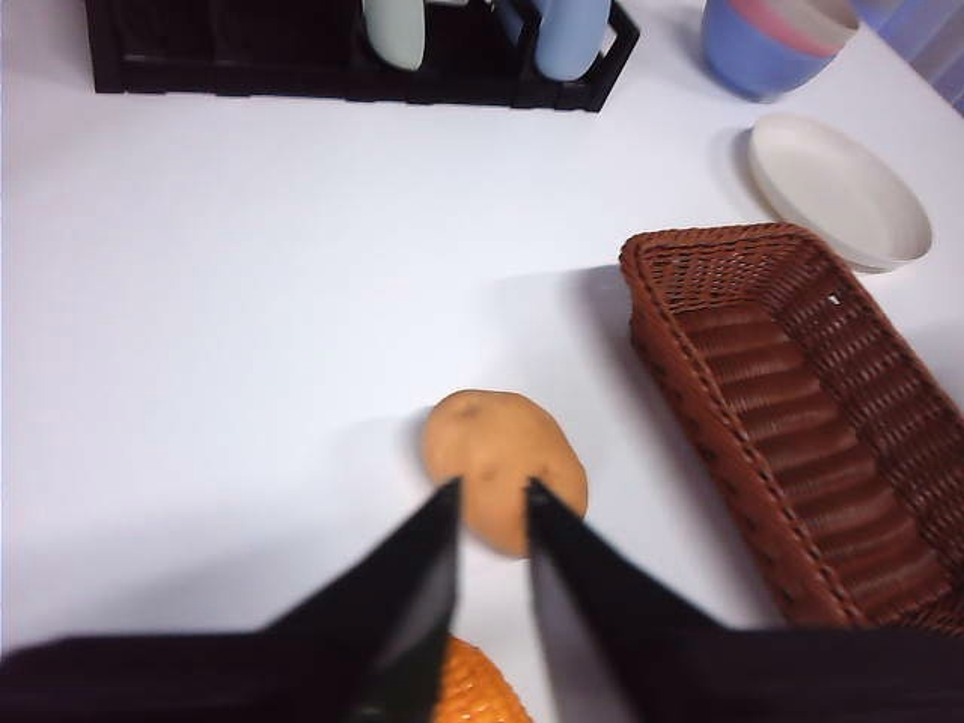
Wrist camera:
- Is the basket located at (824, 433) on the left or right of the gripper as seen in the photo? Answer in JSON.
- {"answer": "right"}
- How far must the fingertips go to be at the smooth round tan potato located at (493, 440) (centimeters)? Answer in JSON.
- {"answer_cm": 17.9}
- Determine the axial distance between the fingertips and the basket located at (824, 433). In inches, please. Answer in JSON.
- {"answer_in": 11.1}
